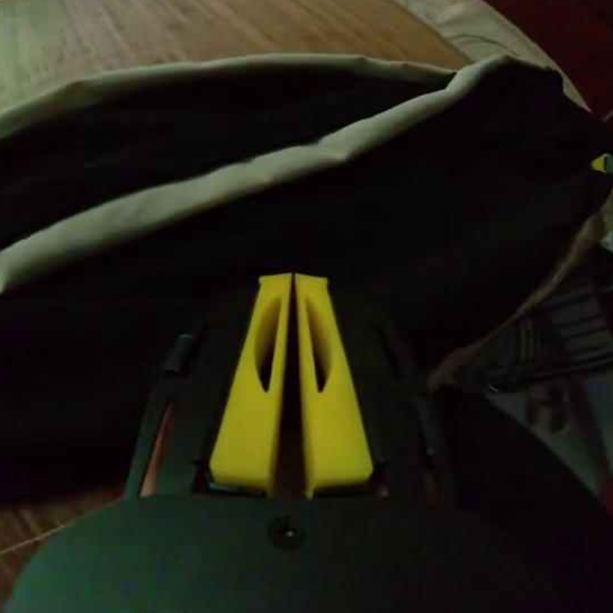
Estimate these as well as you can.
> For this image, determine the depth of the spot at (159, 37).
28.1 centimetres
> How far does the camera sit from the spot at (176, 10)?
30.5 centimetres
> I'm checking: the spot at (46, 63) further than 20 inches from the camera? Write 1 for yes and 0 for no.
0
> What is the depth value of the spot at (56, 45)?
23.8 centimetres
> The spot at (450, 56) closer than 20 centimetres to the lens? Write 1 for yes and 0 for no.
0
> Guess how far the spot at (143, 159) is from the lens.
20.8 centimetres
